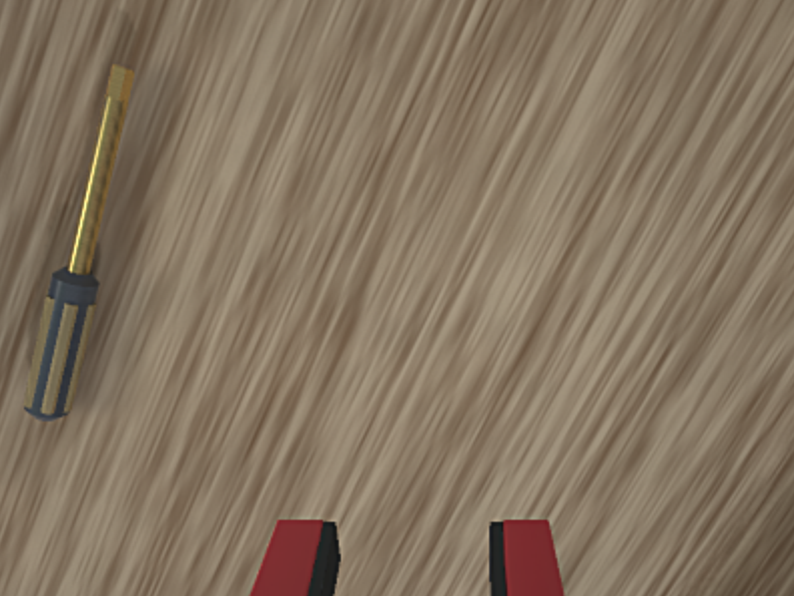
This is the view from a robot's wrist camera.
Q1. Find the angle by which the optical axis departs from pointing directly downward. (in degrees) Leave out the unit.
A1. 14

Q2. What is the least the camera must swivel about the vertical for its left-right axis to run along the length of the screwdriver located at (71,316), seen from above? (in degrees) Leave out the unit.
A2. 71

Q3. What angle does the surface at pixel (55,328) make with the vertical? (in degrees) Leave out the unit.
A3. 83

